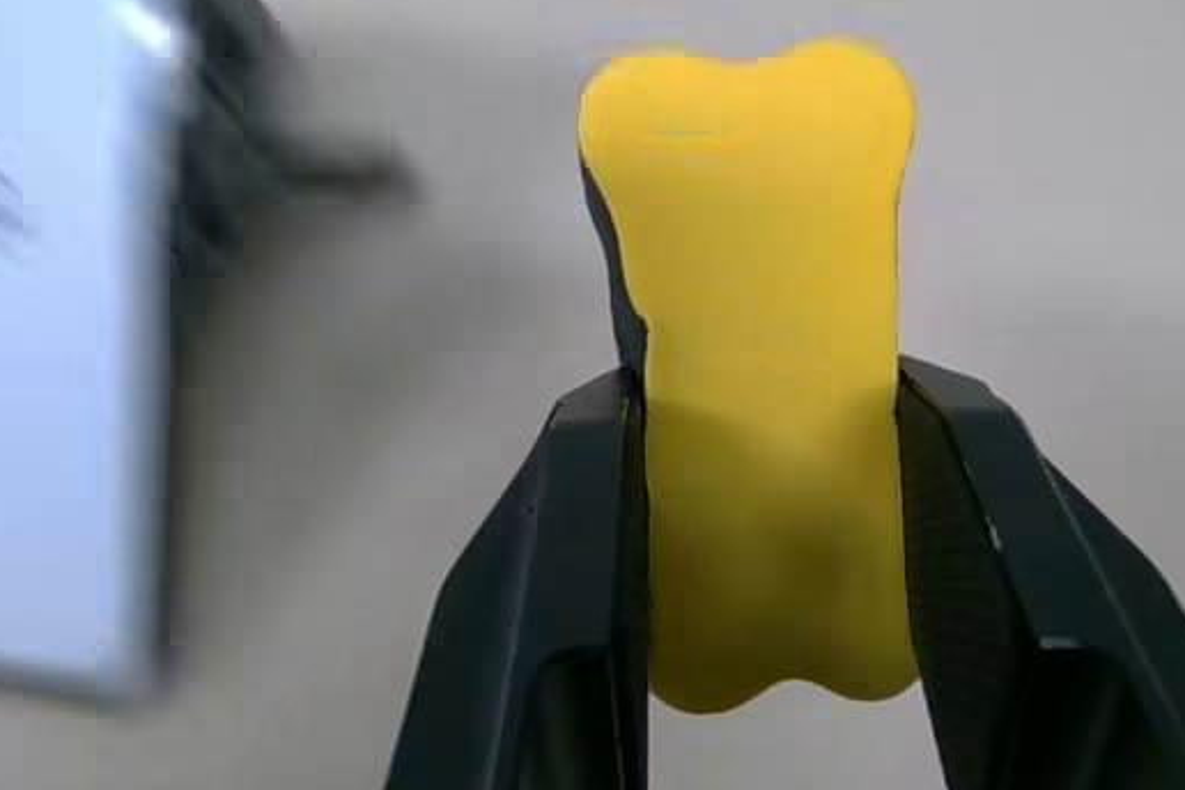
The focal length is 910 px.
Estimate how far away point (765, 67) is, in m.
0.094
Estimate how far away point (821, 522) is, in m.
0.089
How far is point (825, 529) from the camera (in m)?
0.089
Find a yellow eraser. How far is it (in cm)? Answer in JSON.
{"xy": [747, 177], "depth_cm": 9.1}
